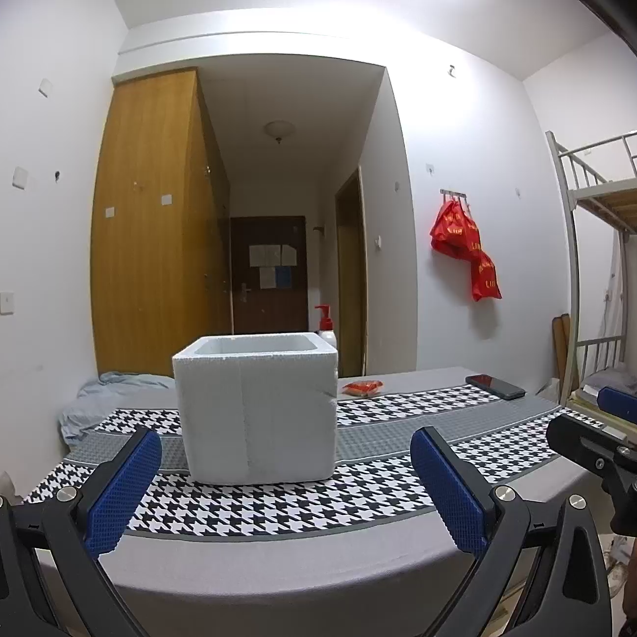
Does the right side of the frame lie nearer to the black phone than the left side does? yes
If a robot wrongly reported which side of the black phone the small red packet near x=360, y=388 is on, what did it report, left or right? right
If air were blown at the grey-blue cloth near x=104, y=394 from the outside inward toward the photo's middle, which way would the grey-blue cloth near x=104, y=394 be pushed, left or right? right
